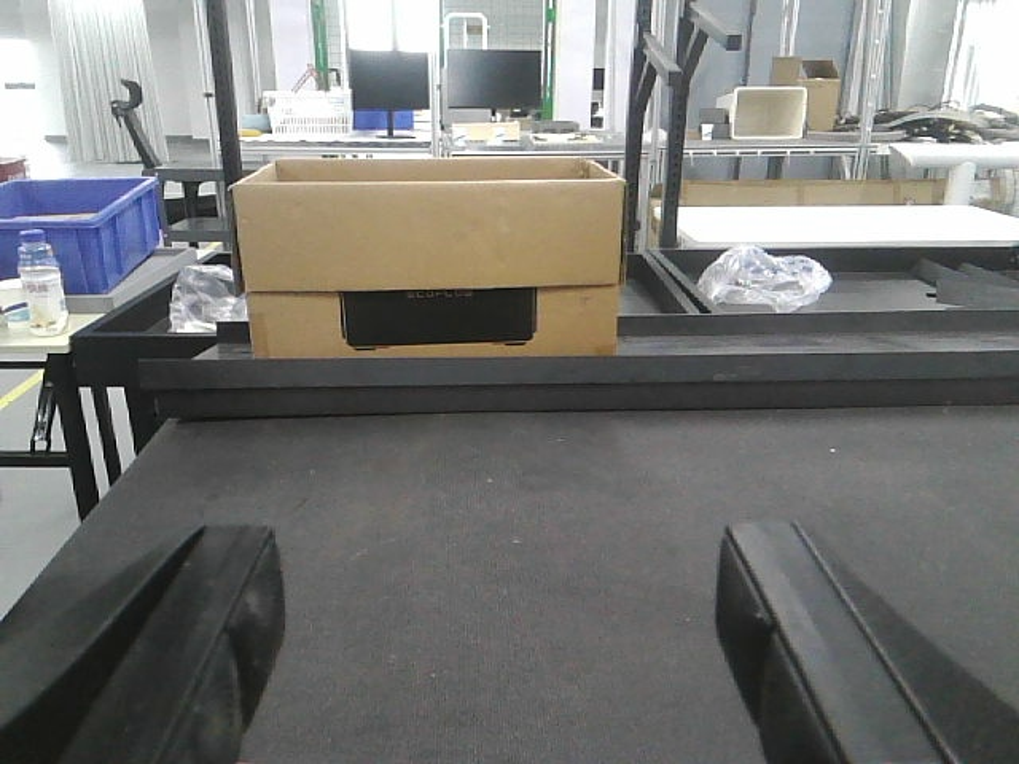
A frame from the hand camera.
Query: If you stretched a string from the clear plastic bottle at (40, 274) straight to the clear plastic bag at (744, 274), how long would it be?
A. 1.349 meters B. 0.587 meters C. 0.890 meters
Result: A
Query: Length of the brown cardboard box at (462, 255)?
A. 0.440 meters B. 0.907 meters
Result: A
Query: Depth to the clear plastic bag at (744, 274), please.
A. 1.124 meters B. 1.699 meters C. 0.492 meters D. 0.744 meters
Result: B
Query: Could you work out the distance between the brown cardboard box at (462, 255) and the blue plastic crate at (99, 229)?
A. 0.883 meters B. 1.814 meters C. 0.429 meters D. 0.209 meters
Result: A
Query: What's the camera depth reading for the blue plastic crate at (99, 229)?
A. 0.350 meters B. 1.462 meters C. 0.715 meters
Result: B
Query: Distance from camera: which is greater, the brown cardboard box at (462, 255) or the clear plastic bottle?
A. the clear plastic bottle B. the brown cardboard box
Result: A
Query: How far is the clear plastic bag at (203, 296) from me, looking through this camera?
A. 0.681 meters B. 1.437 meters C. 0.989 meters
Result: B
